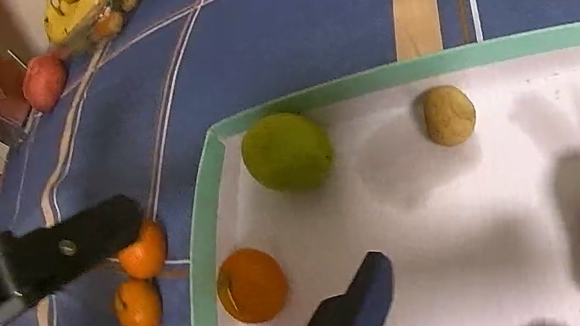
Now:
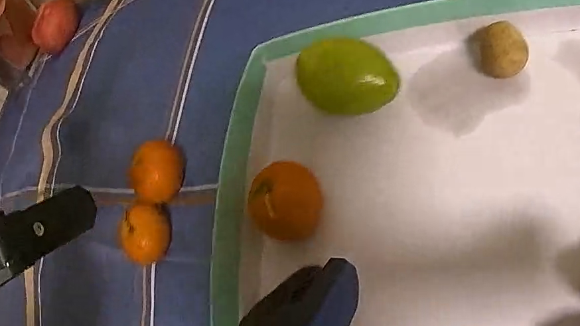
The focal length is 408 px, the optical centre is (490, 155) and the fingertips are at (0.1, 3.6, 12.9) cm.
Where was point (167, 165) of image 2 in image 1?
[150, 241]
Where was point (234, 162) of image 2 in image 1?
[203, 244]
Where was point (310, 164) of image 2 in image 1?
[270, 248]
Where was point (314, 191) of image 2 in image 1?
[275, 275]
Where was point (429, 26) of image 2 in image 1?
[373, 94]
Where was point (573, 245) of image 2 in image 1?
out of view
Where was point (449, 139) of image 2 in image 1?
[399, 218]
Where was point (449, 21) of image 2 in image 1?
[393, 87]
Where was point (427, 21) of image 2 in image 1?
[370, 89]
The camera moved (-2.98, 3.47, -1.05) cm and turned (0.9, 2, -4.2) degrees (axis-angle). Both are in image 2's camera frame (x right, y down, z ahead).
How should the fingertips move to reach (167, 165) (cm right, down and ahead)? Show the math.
Same point in image 1: (150, 241)
Lens distortion: too large to triangulate
Estimated depth: about 17.9 cm
Right of the camera: about -18.5 cm
Down from the camera: about 0.6 cm
Offset = (right, down, depth) - fingertips = (-18.5, 0.6, 17.9) - (0.1, 3.6, 12.9) = (-18.6, -3.0, 5.0) cm
Between the fingers? no
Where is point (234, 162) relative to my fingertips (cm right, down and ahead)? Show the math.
Same point in image 1: (203, 244)
Lens distortion: too large to triangulate
Estimated depth: about 16.9 cm
Right of the camera: about -12.4 cm
Down from the camera: about 0.3 cm
Offset = (right, down, depth) - fingertips = (-12.4, 0.3, 16.9) - (0.1, 3.6, 12.9) = (-12.5, -3.3, 4.0) cm
Between the fingers? no
